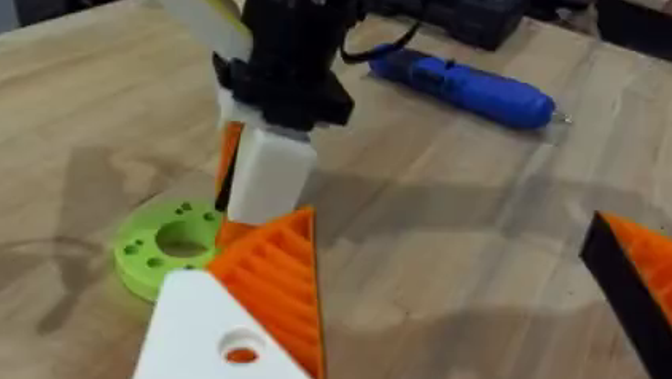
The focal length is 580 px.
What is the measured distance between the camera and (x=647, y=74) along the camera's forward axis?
2.715ft

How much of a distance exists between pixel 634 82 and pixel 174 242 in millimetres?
674

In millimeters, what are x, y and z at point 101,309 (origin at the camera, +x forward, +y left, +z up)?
(344, 143, -73)

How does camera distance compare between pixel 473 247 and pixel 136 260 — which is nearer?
pixel 136 260

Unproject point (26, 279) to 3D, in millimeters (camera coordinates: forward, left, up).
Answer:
(354, 194, -56)

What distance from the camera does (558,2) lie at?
1326 millimetres

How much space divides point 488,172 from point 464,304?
0.185 meters

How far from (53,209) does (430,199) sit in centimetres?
29.7

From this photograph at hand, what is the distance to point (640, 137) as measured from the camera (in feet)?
2.175

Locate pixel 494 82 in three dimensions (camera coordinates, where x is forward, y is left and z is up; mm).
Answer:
(620, -166, 112)

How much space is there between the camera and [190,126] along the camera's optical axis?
0.531 m

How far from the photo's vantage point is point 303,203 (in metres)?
0.463

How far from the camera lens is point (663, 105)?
0.746 metres

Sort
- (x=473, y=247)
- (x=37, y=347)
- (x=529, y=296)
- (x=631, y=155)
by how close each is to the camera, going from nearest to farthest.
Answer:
(x=37, y=347) < (x=529, y=296) < (x=473, y=247) < (x=631, y=155)

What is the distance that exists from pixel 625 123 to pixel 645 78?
0.176 meters

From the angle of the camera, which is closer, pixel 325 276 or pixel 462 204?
pixel 325 276

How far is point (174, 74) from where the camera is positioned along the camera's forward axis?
609 millimetres

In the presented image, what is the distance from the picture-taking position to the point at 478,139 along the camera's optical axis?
0.598m

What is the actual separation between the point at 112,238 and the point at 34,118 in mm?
179

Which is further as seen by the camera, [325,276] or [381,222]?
[381,222]

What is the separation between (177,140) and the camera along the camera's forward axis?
508 mm

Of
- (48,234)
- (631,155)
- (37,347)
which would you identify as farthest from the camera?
(631,155)

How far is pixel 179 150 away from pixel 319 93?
0.763 ft
